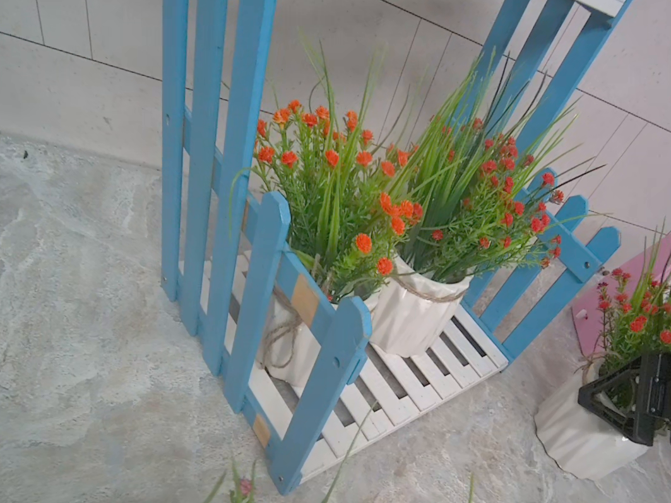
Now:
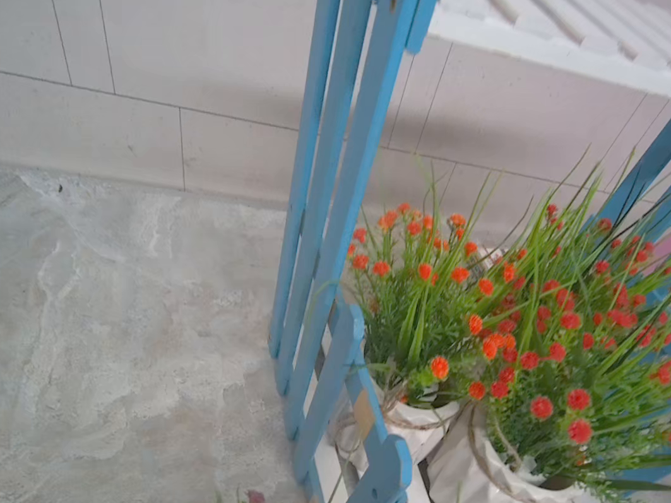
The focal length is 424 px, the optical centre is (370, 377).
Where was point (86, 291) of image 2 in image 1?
[51, 265]
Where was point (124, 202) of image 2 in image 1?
[97, 176]
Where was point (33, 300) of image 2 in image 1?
out of view
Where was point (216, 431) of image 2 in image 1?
[191, 421]
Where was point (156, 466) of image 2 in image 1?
[123, 456]
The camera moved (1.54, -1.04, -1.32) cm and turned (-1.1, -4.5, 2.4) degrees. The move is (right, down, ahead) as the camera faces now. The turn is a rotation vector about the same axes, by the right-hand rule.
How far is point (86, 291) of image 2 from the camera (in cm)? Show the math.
In image 1: (51, 265)
Lens distortion: small
Corrected for the turn = (51, 265) rotated by (1.1, 4.5, -2.4) degrees = (95, 275)
Parallax in y = 275 - 291 = -16 px
Pixels from centre = 275 - 377 = -102 px
Depth = (focal length · move down - pixels from centre · move ahead) / parallax = (424 · (-1.04) - (-102) · (-1.32)) / (-16) = (-440.96 - 134.64) / (-16) = -575.6 / (-16) = 36.0 cm
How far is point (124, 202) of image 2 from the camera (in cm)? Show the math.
In image 1: (97, 176)
Lens distortion: small, but non-square pixels can throw off triangulation
Depth ≈ 43.5 cm
